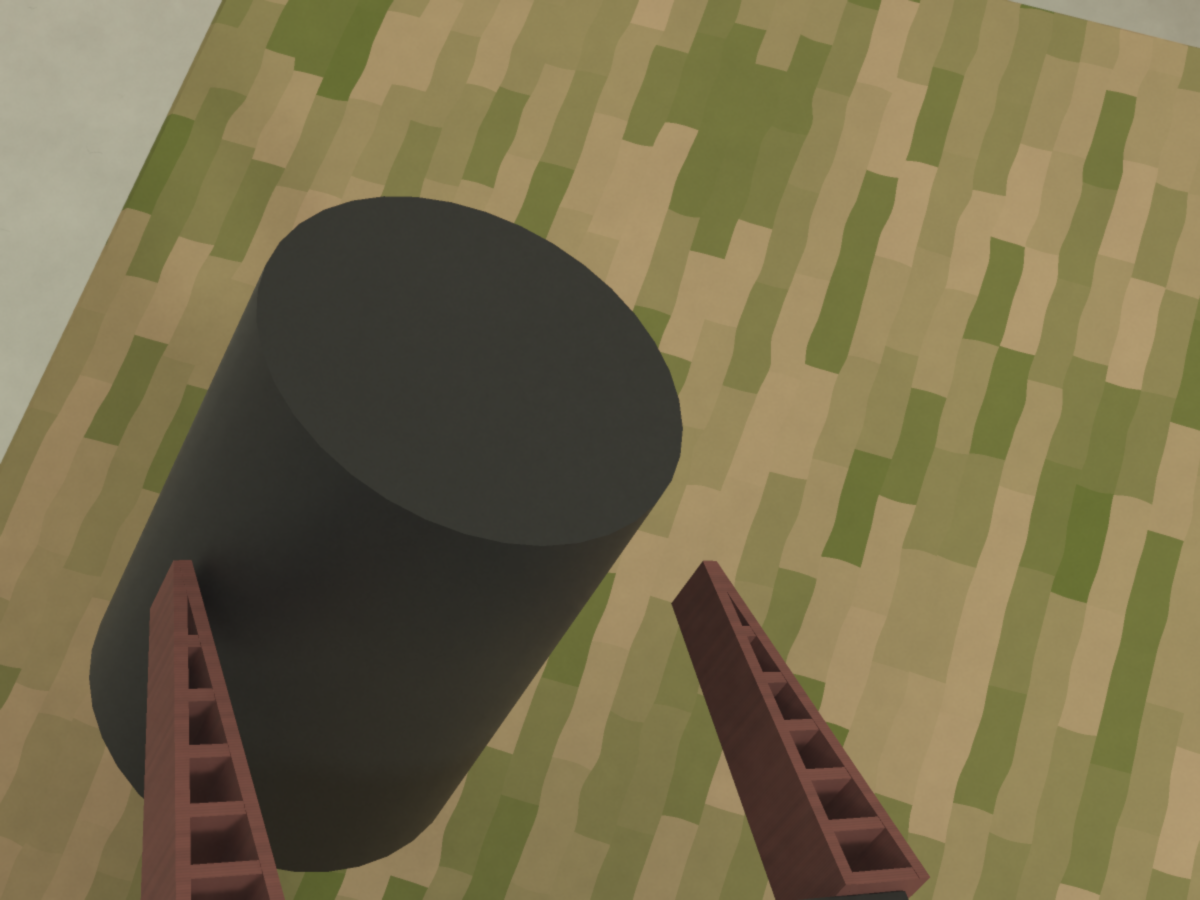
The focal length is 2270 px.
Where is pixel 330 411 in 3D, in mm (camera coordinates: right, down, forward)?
(-43, -6, 362)

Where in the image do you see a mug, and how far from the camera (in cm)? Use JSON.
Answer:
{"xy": [394, 511], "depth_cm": 35.7}

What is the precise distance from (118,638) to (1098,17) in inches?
43.93

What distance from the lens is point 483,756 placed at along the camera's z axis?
1.701 ft

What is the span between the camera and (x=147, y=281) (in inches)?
22.57

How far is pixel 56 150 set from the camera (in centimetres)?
138.5

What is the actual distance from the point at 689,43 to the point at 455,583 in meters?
0.273

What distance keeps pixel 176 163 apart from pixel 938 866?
262mm

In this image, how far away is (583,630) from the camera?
531 mm

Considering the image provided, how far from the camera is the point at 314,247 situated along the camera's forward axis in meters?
0.386

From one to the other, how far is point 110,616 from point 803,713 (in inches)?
5.21

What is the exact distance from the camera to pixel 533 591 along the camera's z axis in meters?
0.374

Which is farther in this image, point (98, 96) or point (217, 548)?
point (98, 96)

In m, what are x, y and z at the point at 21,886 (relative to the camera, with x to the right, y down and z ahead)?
(-0.129, 0.097, 0.507)

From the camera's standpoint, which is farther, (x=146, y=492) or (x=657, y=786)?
(x=146, y=492)

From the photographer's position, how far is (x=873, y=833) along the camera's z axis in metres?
0.415

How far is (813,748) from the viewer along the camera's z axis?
1.399 feet
